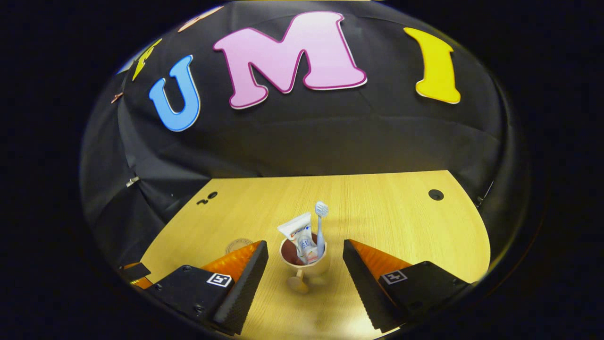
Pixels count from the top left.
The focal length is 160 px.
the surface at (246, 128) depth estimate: 44 centimetres
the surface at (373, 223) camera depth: 33 centimetres
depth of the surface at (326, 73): 29 centimetres
